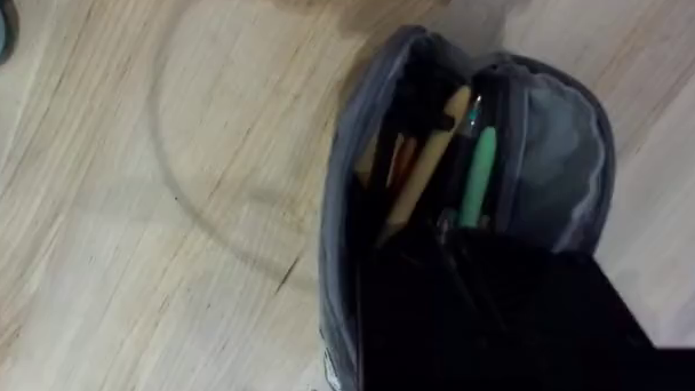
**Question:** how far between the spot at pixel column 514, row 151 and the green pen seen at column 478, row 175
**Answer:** 2 centimeters

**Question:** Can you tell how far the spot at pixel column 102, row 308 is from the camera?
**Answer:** 28 centimeters

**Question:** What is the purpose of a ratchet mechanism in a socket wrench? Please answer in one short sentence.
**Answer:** It lets the handle swing back without turning the fastener in the opposite direction.

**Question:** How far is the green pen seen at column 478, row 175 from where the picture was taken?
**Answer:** 21 centimeters

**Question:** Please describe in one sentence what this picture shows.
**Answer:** An open grey fabric case holding several pen-like items, including a green one and a tan one, lies on a pale wood-grain surface, with a dark shape covering part of the lower right.

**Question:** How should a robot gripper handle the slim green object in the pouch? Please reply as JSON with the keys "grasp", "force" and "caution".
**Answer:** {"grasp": "Pinch it across its narrow width near the exposed end", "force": "gentle", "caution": "Avoid catching the pouch fabric or the neighbouring items while lifting"}

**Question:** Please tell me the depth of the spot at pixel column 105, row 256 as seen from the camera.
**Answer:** 27 centimeters

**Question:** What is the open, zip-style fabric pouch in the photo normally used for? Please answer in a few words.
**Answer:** Storing and carrying small items

